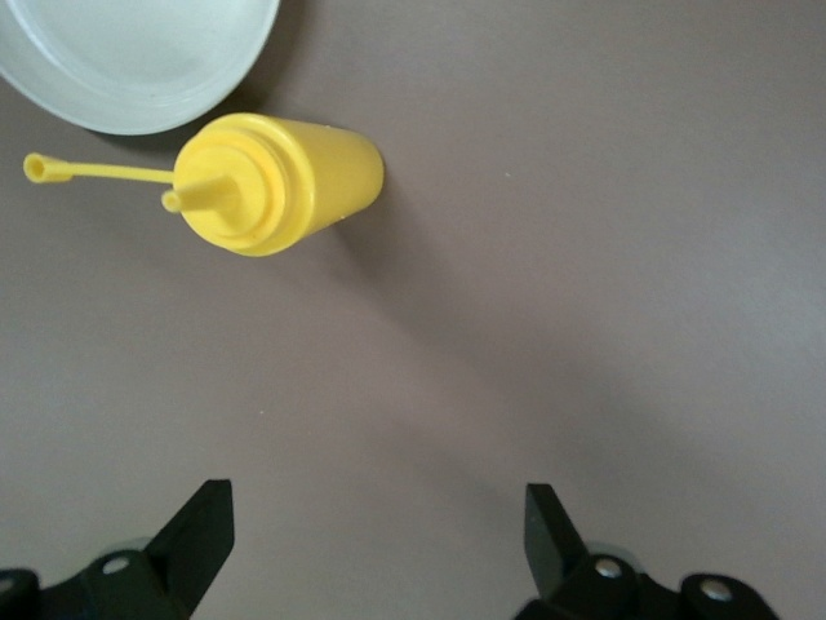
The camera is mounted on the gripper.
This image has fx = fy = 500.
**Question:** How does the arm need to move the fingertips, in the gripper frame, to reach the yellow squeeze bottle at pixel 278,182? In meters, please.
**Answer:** Left 0.032m / up 0.100m / forward 0.005m.

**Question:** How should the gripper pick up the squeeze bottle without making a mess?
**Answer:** Grip it gently around the body so that nothing gets squeezed out of the nozzle.

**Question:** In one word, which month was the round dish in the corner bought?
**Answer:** Unknown

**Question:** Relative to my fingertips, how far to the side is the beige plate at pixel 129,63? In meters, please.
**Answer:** Left 0.155m.

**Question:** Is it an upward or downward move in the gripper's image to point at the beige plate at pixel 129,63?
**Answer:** Up.

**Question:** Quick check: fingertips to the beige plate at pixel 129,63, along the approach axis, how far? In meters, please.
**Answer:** 0.149m.

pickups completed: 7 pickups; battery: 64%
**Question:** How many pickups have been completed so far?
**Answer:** So far, 7 pickups have been completed.

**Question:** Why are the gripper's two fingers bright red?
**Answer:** They're black, not red.

